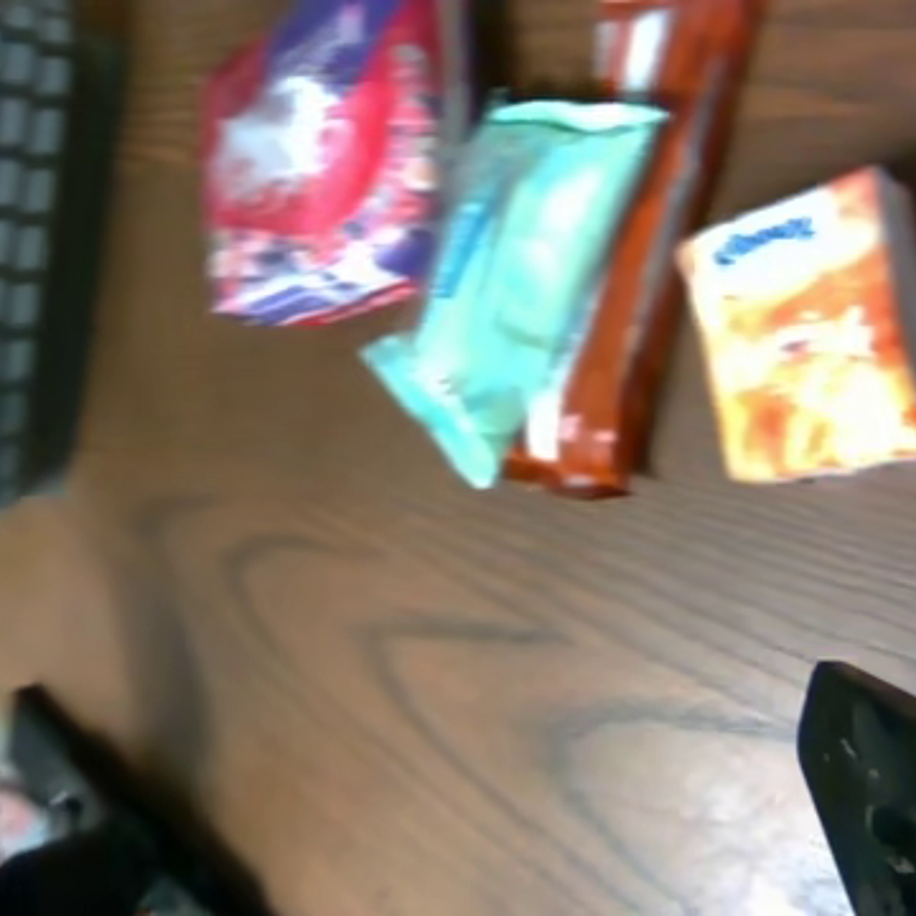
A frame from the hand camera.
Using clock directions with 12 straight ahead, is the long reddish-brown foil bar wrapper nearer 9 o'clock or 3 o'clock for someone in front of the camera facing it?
9 o'clock.

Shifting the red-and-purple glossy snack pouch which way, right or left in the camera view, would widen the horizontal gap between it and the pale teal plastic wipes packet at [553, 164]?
Left.

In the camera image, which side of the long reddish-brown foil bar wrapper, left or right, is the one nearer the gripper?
Left.

